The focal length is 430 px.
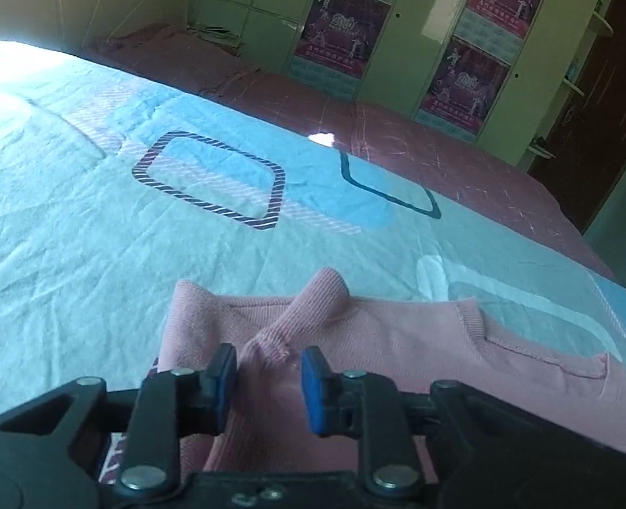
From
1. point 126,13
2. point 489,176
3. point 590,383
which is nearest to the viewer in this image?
point 590,383

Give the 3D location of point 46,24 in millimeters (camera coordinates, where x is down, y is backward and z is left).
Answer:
(-595, -822, 664)

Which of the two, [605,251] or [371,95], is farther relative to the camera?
[605,251]

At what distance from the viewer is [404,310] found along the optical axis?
10.05 inches

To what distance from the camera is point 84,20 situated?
0.990m

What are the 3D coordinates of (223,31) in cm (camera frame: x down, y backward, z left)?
(-118.8, -202.4, 45.4)

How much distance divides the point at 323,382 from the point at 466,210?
14.92 inches

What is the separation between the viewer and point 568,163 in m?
2.791

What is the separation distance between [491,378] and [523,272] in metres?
0.186

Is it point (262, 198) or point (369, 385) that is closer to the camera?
point (369, 385)

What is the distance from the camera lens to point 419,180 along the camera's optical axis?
3.648ft

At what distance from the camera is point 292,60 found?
213.8 cm

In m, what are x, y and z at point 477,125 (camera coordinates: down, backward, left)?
(-0.735, -2.275, -0.961)

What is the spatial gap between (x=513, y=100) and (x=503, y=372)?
239.5 cm

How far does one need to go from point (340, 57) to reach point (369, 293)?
2143 millimetres

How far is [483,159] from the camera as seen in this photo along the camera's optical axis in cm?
167.6

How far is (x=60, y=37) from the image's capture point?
91.4cm

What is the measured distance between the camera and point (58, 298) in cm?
16.7

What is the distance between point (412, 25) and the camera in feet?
6.540

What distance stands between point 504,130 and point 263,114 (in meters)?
1.652

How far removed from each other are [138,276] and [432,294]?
19.4cm

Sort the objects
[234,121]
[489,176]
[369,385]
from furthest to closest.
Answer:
[489,176] → [234,121] → [369,385]

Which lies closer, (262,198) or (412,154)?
(262,198)
